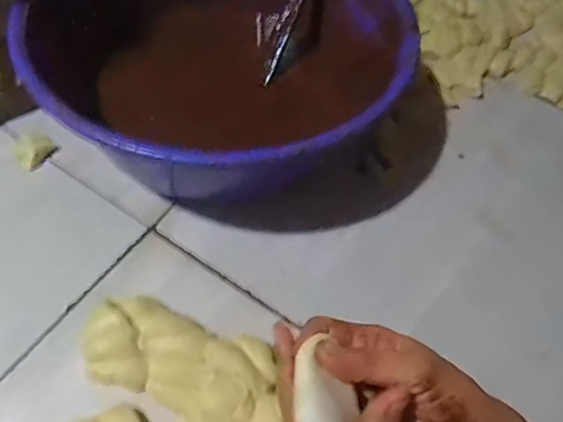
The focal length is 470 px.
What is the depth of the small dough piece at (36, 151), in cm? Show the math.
Opposite edges: (19, 165), (49, 137)
Actual size ~ 4.8 cm
Size in pixels = sqrt((49 - 19)**2 + (165 - 137)**2) = 41 px
Depth = focal length * actual size / size in pixels = 470 * 4.8 / 41 = 55.0 cm
